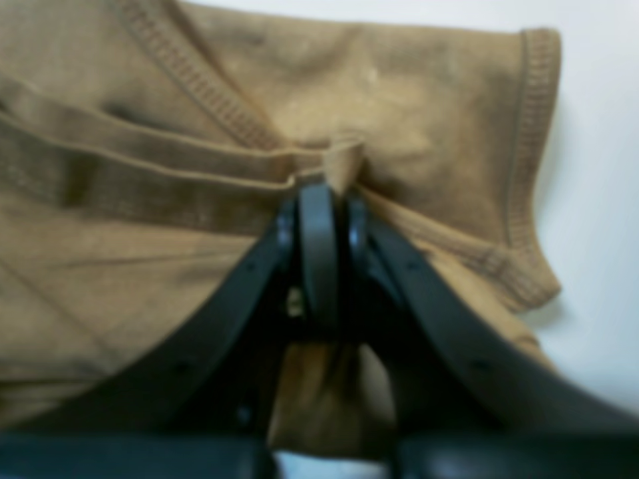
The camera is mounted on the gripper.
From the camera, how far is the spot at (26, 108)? Roughly 11.1 cm
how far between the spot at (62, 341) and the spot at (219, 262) Roughly 5.5 cm
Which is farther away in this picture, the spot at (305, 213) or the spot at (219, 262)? The spot at (219, 262)
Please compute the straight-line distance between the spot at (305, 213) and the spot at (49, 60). Roughly 9.0 cm
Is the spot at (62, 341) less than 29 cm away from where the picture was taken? Yep
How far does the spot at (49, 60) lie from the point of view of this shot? Roughly 10.9 cm
